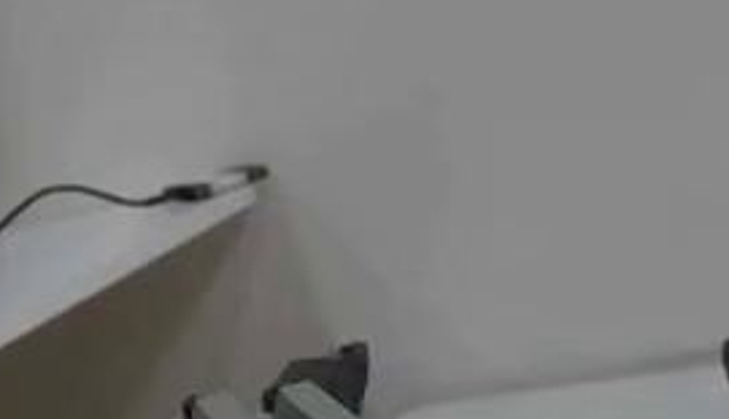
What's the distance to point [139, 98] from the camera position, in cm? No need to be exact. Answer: about 80 centimetres
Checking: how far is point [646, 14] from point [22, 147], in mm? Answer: about 560 millimetres
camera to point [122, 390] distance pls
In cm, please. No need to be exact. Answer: about 88 centimetres
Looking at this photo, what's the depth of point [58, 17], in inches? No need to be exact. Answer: about 32 inches
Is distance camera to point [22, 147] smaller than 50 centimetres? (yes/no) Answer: no
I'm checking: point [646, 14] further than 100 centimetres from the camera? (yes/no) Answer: no
